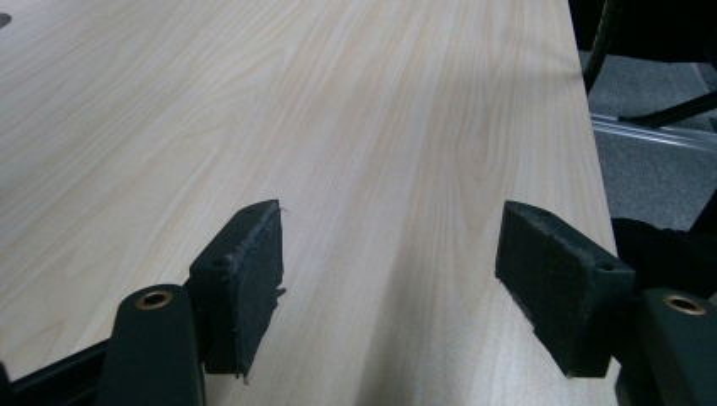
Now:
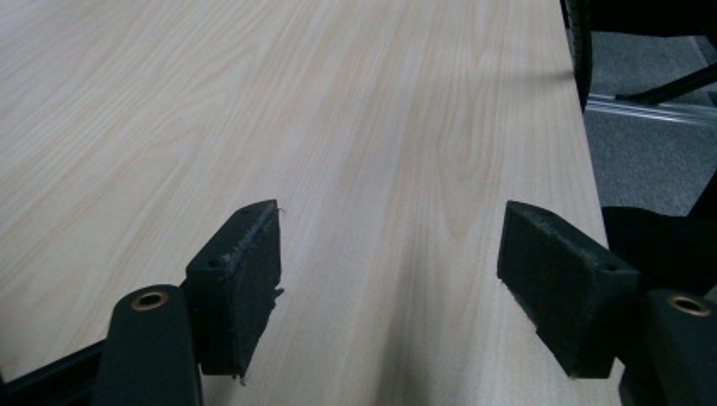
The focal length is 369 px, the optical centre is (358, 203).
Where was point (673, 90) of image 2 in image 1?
[676, 114]
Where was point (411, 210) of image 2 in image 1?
[431, 206]
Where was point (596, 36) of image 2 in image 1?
[601, 58]
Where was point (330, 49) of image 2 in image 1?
[354, 55]
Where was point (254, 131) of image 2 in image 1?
[282, 126]
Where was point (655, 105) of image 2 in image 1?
[657, 128]
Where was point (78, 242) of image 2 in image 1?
[116, 220]
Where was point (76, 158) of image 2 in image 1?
[114, 143]
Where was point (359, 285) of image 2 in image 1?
[382, 271]
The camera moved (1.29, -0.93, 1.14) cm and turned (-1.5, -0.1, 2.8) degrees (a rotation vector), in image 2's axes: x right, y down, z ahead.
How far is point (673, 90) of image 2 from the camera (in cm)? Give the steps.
In image 1: (676, 114)
Lens distortion: small
With the camera's turn undone = (676, 114) rotated by (1.5, 0.1, -2.8) degrees = (674, 88)
Shift in y = 88 − 90 = -2 px, too small to triangulate
Depth ≈ 123.3 cm
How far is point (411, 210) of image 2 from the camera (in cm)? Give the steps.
In image 1: (431, 206)
Lens distortion: small
With the camera's turn undone = (431, 206) rotated by (1.5, 0.1, -2.8) degrees = (432, 193)
Shift in x = 432 − 411 = 21 px
Pixels from centre = 432 − 358 = 74 px
Depth = (focal length × move right − pixels from centre × move ahead) / shift = (369 × 1.29 − 74 × 1.14) / 21 = (476.01 − 84.36) / 21 = 391.65 / 21 = 18.6 cm
